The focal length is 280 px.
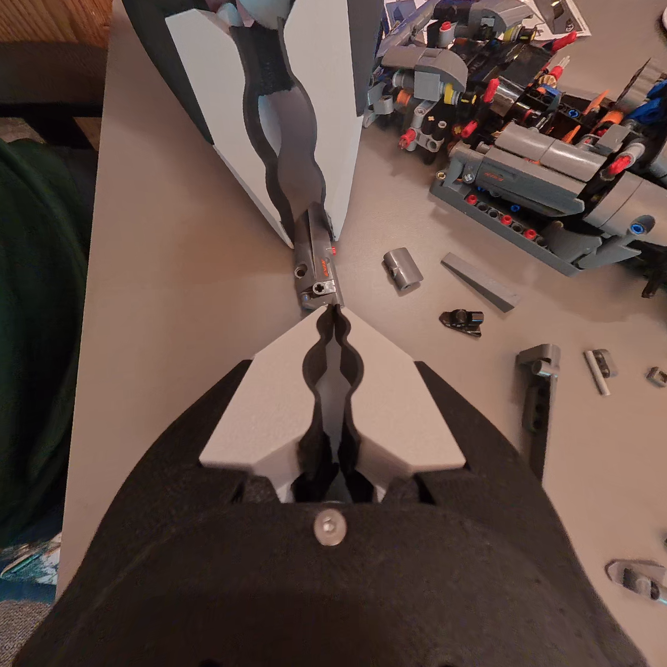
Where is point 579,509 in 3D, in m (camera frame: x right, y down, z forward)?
(0.118, 0.085, 0.134)

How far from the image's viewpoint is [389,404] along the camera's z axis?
0.258ft

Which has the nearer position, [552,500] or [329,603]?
[329,603]

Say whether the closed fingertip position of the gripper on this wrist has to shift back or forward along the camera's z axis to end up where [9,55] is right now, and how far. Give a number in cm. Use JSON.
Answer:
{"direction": "forward", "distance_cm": 16.8}

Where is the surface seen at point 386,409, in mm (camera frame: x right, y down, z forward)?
(15, 21, 77)

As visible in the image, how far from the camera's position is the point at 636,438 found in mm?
142

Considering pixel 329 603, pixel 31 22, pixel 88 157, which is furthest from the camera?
pixel 31 22

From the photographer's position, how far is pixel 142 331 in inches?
6.55

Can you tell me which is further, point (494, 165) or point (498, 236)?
point (498, 236)

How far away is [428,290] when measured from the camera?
0.552 ft

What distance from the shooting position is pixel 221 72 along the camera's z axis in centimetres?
11.4

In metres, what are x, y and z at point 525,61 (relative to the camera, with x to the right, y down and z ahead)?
(0.108, -0.153, 0.157)

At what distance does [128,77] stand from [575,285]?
1.178ft

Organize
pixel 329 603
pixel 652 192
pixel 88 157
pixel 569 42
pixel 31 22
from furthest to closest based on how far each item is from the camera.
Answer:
pixel 31 22 → pixel 88 157 → pixel 569 42 → pixel 652 192 → pixel 329 603

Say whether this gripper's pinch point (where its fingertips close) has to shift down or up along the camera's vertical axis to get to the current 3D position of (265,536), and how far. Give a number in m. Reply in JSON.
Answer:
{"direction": "down", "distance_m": 0.050}

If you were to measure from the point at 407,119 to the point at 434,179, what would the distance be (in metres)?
0.04

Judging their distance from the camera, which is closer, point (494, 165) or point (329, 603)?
point (329, 603)

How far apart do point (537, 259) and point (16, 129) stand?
5.529 ft

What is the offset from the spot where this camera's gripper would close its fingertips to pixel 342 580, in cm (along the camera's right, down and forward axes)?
(0.1, 5.3, -10.9)

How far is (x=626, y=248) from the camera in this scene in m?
0.14

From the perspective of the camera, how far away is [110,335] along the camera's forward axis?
0.545ft

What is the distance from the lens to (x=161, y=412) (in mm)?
153

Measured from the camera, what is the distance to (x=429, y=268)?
0.17m

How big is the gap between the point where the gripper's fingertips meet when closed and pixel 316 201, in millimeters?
71

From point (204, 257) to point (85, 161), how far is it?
23.8 cm

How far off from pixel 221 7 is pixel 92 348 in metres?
0.18

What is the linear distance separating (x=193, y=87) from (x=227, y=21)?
0.03m
